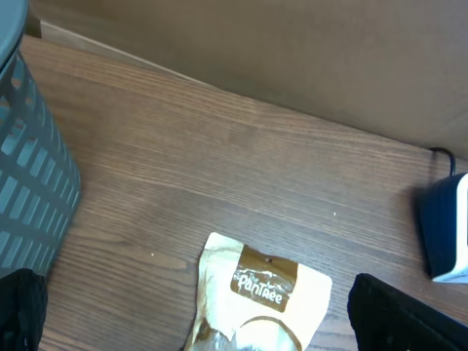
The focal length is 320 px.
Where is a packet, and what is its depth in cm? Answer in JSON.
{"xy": [263, 293], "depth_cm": 36.1}
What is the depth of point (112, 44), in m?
0.505
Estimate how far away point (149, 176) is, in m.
0.429
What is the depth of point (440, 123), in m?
0.399
